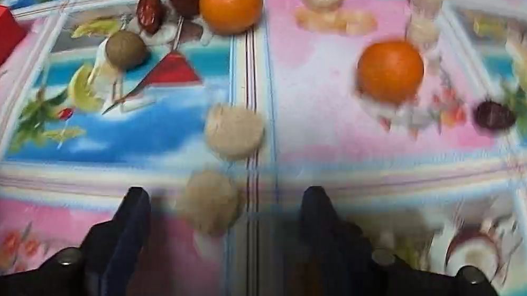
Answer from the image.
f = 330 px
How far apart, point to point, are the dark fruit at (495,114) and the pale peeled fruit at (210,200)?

14.3 centimetres.

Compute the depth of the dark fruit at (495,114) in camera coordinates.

12.0 centimetres.

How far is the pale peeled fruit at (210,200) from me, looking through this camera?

11.1 centimetres.

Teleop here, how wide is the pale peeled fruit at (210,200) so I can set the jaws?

2.3 centimetres.

